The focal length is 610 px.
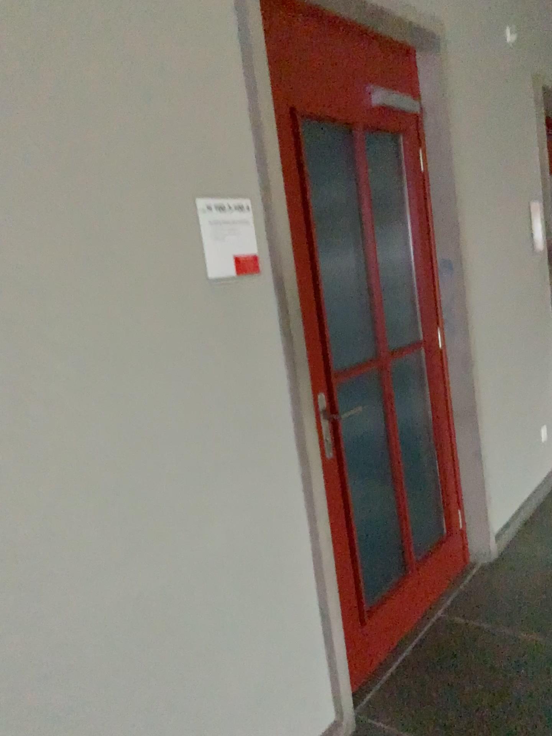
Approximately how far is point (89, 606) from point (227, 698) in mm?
551

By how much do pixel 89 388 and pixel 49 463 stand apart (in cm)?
18

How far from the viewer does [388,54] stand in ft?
8.26

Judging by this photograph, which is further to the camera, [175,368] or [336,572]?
[336,572]

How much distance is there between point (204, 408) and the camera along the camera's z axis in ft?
5.16

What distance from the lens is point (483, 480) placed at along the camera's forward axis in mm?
3072

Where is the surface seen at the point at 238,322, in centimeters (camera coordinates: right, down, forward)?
(-10, -10, 168)

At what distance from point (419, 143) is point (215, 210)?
4.72 feet

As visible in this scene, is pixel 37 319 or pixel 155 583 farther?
pixel 155 583

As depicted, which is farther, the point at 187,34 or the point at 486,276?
the point at 486,276

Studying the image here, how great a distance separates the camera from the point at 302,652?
1860 mm

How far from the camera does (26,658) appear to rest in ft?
3.90

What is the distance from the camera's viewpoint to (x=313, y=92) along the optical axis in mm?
2082

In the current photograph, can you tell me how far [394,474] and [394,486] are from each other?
0.18 ft

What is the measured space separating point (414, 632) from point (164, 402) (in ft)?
5.32

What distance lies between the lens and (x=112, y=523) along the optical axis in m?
1.35

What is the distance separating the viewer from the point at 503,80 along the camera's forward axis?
3.42 metres

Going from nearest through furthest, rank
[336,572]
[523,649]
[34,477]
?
[34,477] < [336,572] < [523,649]

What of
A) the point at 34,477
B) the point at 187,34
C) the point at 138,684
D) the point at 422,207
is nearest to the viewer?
the point at 34,477

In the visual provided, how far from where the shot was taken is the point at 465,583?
278 centimetres

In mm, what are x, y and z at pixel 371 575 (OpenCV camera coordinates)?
(383, 857, 2449)

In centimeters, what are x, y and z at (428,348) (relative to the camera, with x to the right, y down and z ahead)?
(69, -5, 276)

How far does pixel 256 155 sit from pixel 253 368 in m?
0.60
